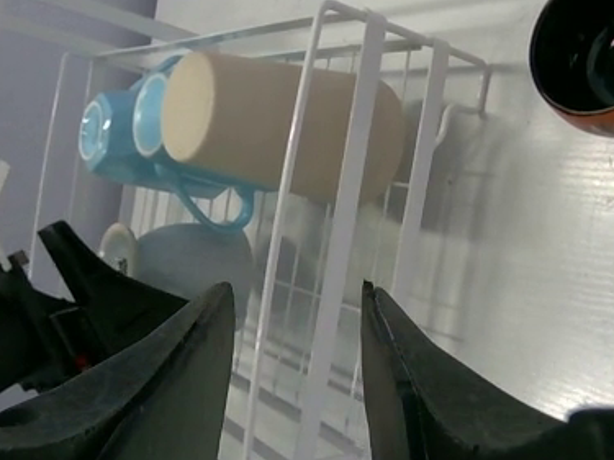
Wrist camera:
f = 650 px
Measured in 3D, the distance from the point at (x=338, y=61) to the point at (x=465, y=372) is 0.457 m.
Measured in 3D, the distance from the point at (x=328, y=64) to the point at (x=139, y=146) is 0.171 m.
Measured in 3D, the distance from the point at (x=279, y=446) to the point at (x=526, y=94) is 0.340 m.
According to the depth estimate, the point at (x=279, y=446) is 0.535 m from the camera.
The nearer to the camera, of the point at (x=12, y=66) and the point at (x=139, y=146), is the point at (x=139, y=146).
